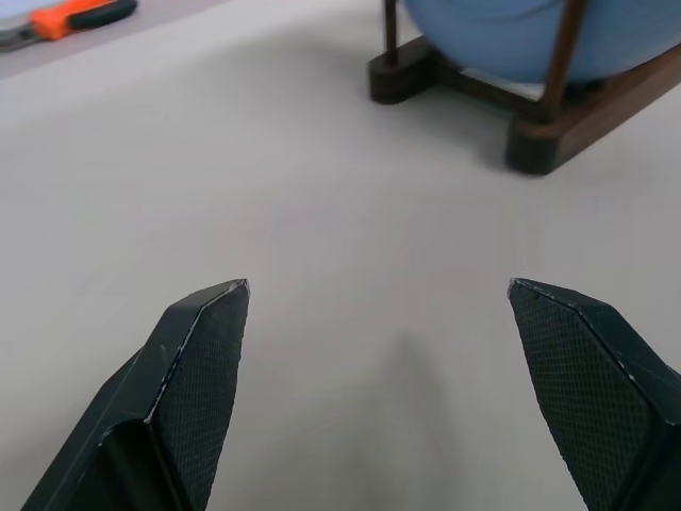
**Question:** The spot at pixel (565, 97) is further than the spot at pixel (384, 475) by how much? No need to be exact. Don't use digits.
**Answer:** nine centimetres

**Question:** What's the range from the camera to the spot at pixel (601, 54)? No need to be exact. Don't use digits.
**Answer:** sixteen centimetres

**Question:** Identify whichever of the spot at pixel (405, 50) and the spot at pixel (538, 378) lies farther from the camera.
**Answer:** the spot at pixel (405, 50)

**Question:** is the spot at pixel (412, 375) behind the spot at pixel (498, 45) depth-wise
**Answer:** no

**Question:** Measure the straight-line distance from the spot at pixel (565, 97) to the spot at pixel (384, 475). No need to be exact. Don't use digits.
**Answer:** eighteen centimetres

